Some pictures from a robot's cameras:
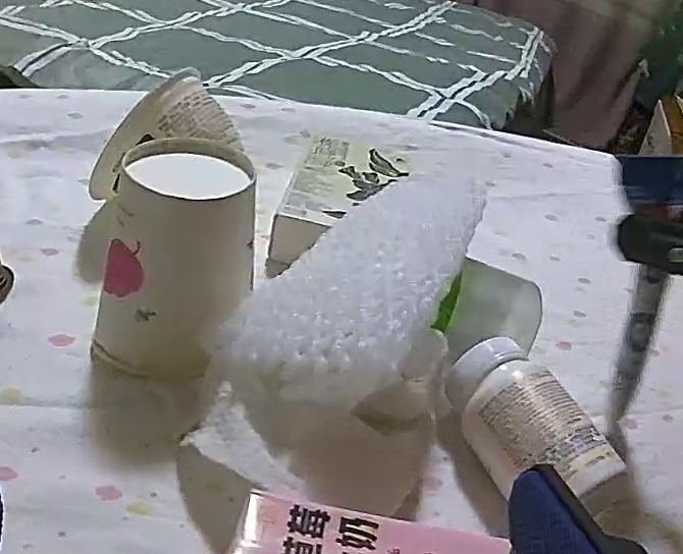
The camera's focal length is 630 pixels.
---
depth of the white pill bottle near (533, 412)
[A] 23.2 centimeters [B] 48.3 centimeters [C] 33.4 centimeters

A

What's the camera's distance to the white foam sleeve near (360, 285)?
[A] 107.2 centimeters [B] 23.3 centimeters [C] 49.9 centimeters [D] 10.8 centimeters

B

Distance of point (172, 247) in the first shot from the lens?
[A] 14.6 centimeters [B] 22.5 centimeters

B

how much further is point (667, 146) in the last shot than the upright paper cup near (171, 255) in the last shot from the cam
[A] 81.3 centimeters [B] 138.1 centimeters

B

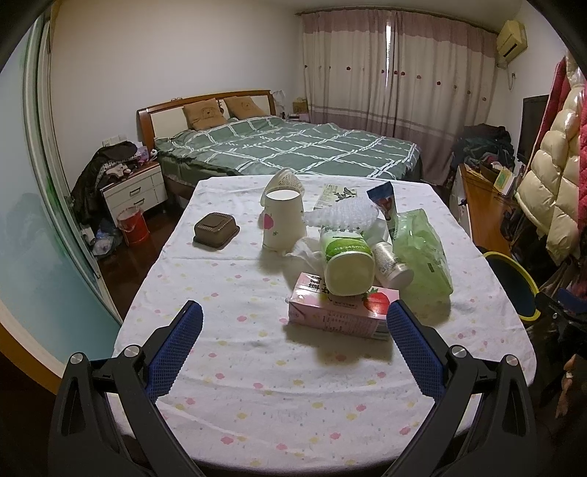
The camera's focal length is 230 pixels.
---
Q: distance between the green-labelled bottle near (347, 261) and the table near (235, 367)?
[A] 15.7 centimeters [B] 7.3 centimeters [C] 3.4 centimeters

A

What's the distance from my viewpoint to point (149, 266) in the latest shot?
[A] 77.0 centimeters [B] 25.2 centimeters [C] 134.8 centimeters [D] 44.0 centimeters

C

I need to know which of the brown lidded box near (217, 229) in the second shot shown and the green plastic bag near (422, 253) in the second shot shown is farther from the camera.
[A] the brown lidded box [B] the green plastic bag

A

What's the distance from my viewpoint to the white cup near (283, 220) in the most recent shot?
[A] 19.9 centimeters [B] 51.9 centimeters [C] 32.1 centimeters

C

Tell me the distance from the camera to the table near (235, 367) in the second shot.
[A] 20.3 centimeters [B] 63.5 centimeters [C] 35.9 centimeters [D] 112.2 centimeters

A

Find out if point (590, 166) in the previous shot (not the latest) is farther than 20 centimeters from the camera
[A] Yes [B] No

A

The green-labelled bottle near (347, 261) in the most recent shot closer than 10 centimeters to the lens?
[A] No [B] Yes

A

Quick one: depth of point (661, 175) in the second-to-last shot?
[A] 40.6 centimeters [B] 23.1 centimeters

B

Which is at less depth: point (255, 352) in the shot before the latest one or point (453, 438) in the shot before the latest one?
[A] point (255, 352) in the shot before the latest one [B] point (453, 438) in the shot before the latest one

A

